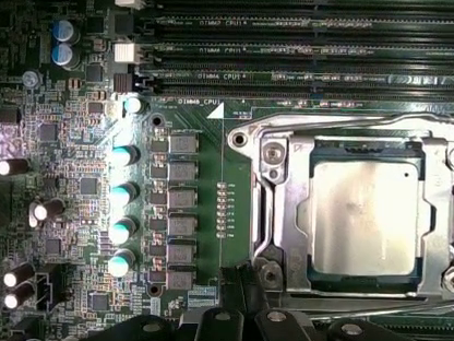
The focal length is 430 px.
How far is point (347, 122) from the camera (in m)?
0.164
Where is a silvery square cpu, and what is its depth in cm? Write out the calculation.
Position in the image: (362, 219)
Edge pixels: (364, 161), (364, 275)
Apparent size = 275 - 161 = 114 px
Physical size ~ 4.2 cm
Depth = focal length * physical size / apparent size = 430 * 4.2 / 114 = 15.8 cm
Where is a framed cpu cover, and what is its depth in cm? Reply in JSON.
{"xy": [295, 208], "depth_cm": 16.0}
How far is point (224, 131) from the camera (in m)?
0.167
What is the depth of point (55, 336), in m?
0.172
